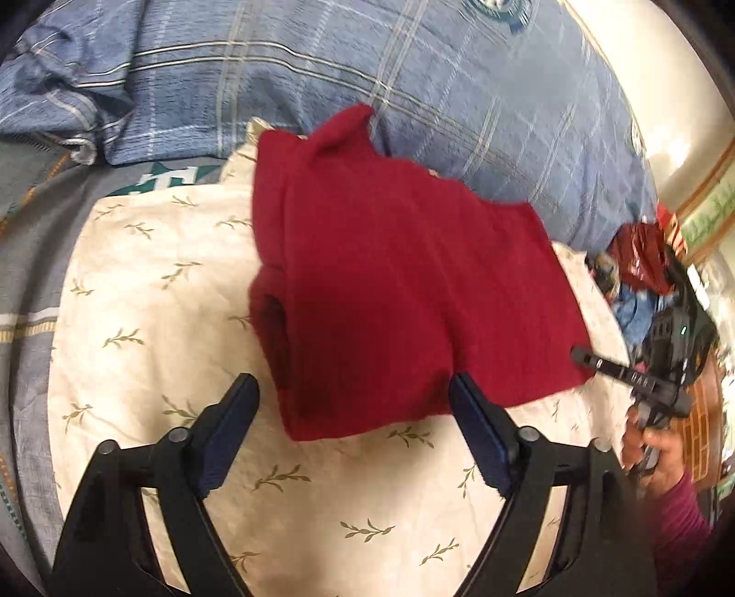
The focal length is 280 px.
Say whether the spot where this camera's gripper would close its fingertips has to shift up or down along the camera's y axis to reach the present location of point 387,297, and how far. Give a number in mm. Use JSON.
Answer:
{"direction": "up", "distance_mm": 37}

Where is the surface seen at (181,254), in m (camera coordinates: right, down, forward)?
(-0.100, -0.027, 0.142)

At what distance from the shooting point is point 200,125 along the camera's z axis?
202 mm

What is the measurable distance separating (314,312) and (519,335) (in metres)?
0.170

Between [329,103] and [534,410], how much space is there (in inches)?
13.01

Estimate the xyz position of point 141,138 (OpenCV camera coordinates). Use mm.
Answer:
(-203, -155, 179)

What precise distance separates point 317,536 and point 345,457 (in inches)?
1.69

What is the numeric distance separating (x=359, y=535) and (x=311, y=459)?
0.046 m

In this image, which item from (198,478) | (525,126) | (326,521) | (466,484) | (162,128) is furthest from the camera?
(525,126)

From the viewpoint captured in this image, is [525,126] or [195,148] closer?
[195,148]

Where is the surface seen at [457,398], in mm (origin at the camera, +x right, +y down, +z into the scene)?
(43, 41, 107)

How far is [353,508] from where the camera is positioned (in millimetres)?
108

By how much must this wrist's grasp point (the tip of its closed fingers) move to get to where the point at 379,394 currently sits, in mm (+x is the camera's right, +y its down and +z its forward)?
(12, 10, -2)

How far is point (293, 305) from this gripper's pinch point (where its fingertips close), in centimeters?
4.4

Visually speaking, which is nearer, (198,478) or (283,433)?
(198,478)

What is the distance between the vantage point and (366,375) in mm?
130

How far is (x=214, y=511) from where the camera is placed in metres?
0.085

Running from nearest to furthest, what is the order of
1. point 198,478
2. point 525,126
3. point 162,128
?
point 198,478, point 162,128, point 525,126

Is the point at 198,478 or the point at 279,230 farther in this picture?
the point at 279,230

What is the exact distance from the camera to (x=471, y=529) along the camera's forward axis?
0.378ft

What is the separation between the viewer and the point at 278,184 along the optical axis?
17.0cm

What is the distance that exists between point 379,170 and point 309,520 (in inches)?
9.38

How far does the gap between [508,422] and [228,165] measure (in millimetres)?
269

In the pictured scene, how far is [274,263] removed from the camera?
0.489 ft

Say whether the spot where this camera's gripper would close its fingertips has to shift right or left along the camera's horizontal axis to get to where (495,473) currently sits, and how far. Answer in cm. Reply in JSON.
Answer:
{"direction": "right", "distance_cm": 4.4}

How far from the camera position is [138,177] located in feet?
0.595

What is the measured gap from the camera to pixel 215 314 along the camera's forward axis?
0.433 feet
